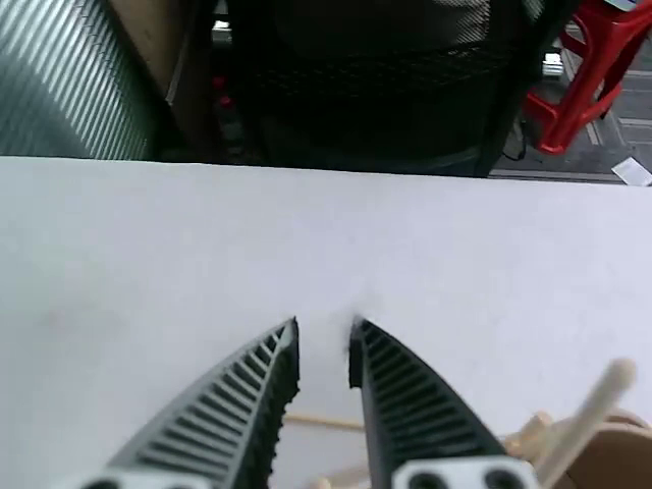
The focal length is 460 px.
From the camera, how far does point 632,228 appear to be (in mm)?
422

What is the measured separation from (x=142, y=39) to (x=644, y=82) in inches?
64.57

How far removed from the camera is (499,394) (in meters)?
0.354

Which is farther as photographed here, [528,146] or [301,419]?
[528,146]

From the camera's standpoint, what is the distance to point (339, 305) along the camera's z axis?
380 mm

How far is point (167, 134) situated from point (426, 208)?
3.338 ft

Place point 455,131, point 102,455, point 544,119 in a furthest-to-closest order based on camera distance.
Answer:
1. point 544,119
2. point 455,131
3. point 102,455

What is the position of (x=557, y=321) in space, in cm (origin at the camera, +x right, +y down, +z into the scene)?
(19.9, 6.8, 38.2)

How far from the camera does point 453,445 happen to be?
3.36 inches

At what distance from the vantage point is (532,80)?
0.690 m

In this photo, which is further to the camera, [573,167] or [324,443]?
[573,167]

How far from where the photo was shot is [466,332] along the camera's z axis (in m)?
0.374

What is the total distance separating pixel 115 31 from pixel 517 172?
1.149m

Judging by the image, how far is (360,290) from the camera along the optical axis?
0.386 m

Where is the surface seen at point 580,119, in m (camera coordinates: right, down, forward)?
(0.757, -0.341, 1.331)

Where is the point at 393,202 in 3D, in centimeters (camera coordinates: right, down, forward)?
(7.2, -3.4, 42.4)

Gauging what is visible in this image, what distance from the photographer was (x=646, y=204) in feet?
1.419

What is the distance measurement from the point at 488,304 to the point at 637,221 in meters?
0.171

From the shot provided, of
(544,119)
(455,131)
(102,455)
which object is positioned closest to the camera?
(102,455)

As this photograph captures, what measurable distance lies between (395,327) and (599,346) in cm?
16.6

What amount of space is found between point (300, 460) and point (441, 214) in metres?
0.237

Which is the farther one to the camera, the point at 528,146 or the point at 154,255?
the point at 528,146

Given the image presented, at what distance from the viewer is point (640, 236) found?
41.9 cm
